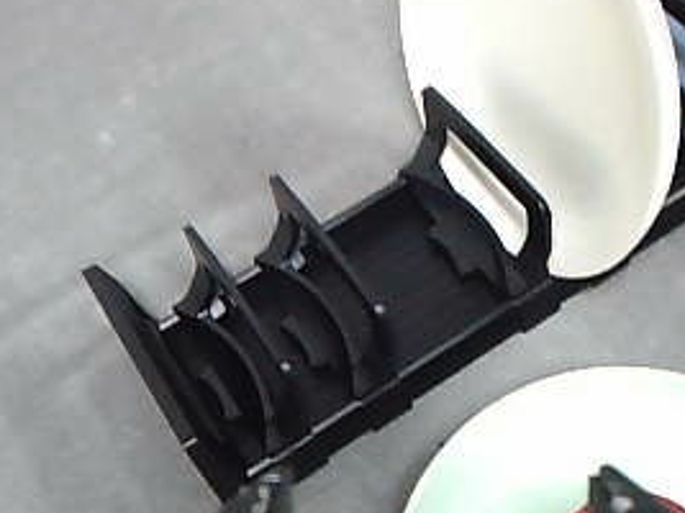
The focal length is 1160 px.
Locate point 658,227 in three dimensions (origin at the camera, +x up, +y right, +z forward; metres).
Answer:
(0.016, 0.165, 0.597)

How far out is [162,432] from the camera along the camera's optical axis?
1.971 feet

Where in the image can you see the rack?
[345,311]

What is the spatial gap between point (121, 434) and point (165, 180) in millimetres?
167

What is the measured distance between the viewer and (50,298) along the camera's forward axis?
66.7 cm

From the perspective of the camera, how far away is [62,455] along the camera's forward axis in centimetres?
60.6

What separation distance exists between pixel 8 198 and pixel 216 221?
0.134 meters

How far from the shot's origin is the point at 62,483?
1.953 feet

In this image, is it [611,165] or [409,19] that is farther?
[409,19]

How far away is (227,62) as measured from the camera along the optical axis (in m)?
0.751

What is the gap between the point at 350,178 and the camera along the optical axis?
676 mm

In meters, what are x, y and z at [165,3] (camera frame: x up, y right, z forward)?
(0.169, -0.117, 0.796)

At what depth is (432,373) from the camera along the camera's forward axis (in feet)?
1.893

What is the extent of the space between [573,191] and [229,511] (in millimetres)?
463

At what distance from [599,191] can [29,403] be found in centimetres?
31.6

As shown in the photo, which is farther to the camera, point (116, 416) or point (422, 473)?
point (116, 416)

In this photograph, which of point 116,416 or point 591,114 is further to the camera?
point 116,416

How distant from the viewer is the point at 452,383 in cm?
58.4
